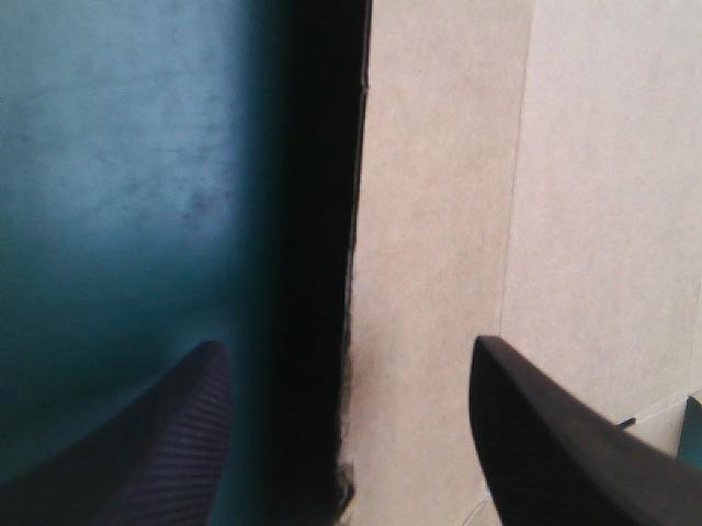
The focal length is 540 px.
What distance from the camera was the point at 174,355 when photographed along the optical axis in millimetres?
144

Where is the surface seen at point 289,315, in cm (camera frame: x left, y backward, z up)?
(1.7, -16.2, -2.4)

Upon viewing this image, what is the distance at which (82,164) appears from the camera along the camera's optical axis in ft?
0.413

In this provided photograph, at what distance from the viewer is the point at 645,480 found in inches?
2.64

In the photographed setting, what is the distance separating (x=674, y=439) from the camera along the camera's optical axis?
321mm

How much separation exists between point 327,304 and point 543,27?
0.129 m

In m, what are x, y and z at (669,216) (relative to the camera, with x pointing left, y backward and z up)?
(-0.162, -0.276, 0.010)

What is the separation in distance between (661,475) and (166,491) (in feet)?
0.224

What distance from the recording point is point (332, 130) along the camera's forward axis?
0.160 m

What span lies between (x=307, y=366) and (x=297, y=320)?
0.016 metres

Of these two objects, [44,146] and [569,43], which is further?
[569,43]

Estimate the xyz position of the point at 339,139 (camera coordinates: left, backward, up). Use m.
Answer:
(0.002, -0.162, 0.029)

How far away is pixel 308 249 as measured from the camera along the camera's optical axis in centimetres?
16.2

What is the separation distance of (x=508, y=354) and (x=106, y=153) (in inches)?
3.94

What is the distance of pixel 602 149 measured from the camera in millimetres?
235

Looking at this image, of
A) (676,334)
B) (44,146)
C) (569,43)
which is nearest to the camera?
(44,146)

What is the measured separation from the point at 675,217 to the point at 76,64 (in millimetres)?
278

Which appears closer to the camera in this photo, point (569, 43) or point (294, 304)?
point (294, 304)

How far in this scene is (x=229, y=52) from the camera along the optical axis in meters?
0.141

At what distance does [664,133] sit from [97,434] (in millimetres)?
272

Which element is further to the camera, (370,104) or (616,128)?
(616,128)

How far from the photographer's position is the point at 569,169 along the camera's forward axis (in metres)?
0.224

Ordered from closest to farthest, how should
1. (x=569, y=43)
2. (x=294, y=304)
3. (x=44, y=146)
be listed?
(x=44, y=146) < (x=294, y=304) < (x=569, y=43)
